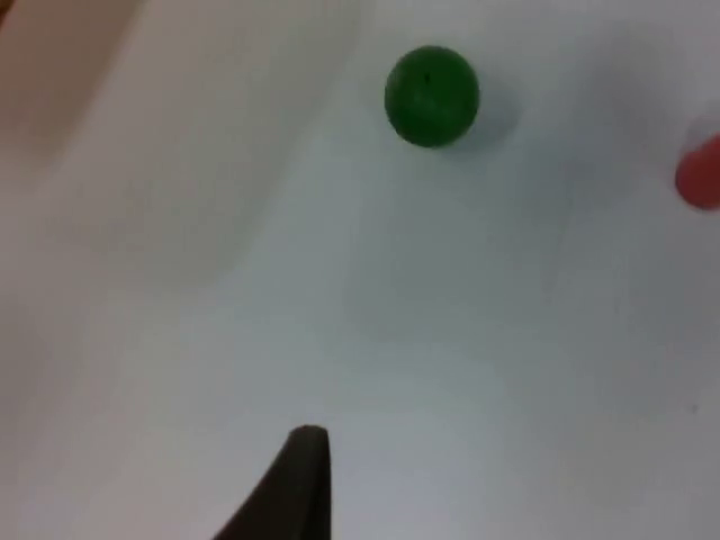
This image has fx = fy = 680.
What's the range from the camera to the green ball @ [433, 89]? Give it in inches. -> The green ball @ [433, 89] sits about 11.9 inches away.
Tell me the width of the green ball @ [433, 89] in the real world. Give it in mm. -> About 43 millimeters, judging by the image.
